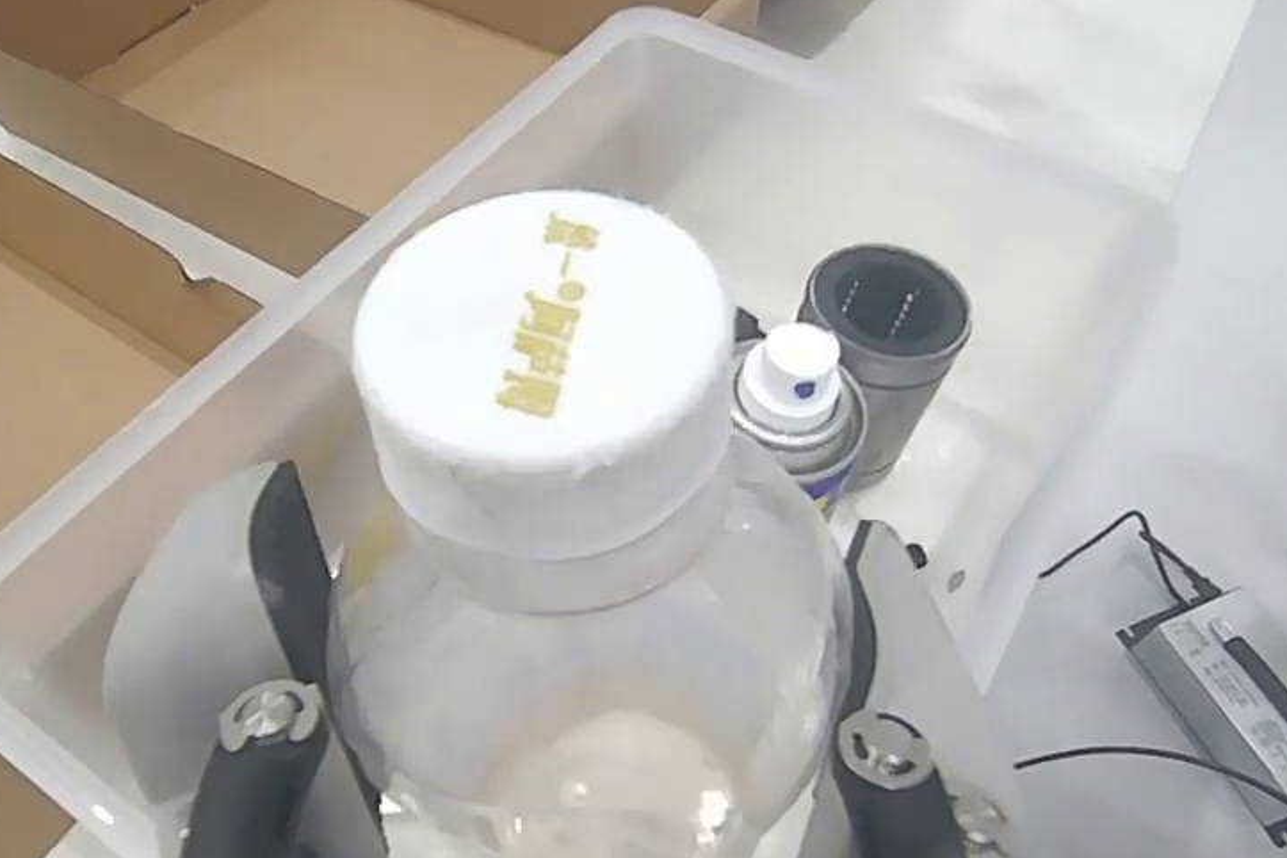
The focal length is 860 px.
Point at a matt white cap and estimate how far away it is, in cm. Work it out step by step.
Position in the image: (793, 390)
Edge pixels: (791, 324), (791, 431)
Apparent size = 431 − 324 = 107 px
Physical size ≈ 2.5 cm
Depth = focal length × physical size ÷ apparent size = 860 × 2.5 ÷ 107 = 20.1 cm
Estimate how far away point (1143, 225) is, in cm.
24.6
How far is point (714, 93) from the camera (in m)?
0.300
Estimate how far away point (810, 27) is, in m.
0.466
